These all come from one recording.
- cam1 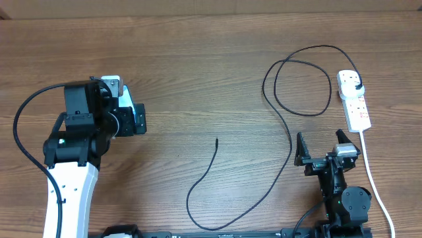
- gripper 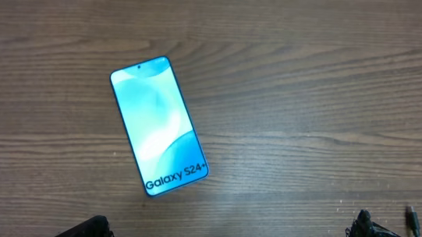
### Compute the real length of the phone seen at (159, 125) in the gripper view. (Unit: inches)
6.1 in.

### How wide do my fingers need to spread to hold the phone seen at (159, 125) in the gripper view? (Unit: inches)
2.9 in.

